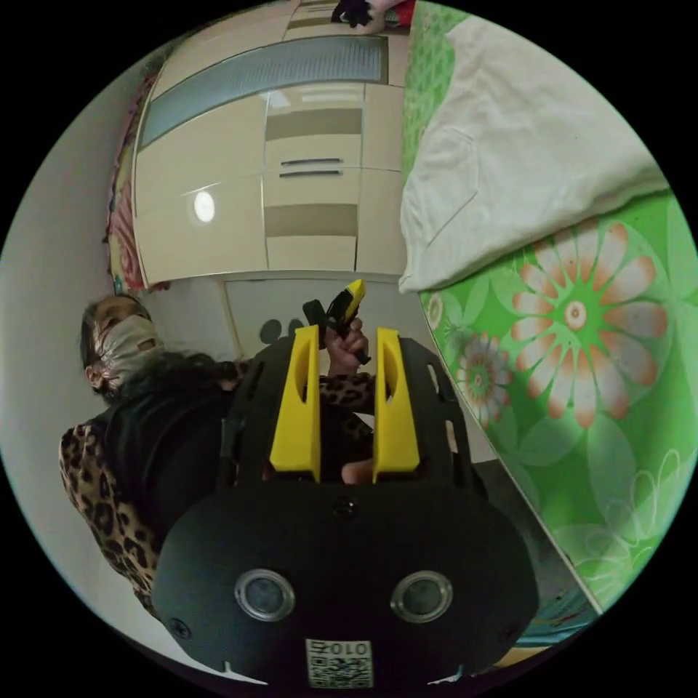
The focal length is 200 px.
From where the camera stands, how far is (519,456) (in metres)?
0.12
